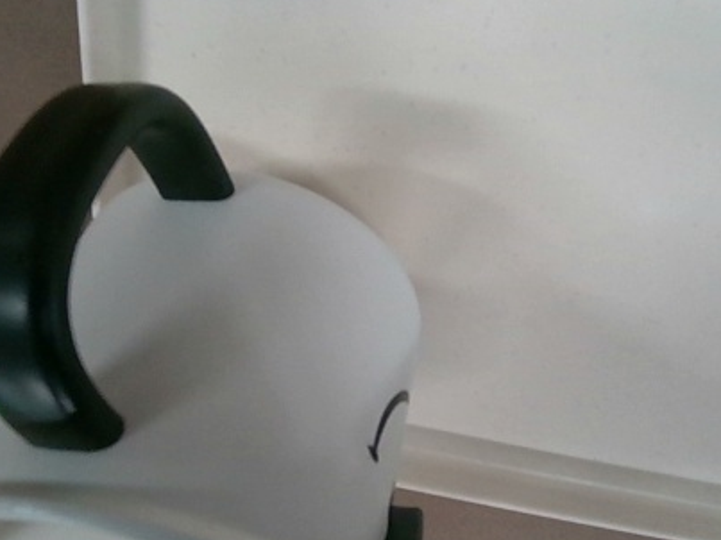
**Question:** Could you estimate how far the cup at (178, 410) is from the camera?
**Answer:** The camera is 115 millimetres from the cup at (178, 410).

**Question:** The spot at (682, 31) — depth?
**Answer:** Close to 164 millimetres.

**Question:** Given the spot at (516, 354) and the spot at (312, 224), return the one farther from the camera.
**Answer:** The spot at (516, 354) is further away.

